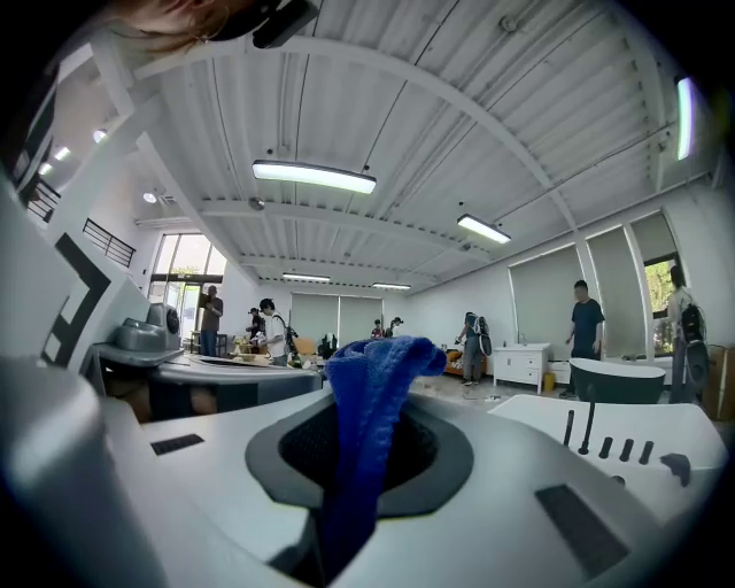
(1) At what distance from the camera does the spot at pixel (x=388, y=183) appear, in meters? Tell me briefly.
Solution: That's 1.87 metres.
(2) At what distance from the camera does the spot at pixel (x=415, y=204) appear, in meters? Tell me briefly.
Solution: That's 2.22 metres.
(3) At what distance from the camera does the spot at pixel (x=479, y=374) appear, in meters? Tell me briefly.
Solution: That's 3.12 metres.
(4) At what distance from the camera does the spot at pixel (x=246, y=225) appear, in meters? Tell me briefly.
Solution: That's 2.55 metres.
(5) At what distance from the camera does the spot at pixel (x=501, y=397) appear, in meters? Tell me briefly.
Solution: That's 2.22 metres.
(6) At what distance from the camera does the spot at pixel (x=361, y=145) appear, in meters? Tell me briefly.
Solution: That's 1.37 metres.
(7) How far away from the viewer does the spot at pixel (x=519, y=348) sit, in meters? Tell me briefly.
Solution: It's about 2.54 metres away.
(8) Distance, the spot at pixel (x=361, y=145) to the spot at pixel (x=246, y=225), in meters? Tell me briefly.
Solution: 2.35 metres
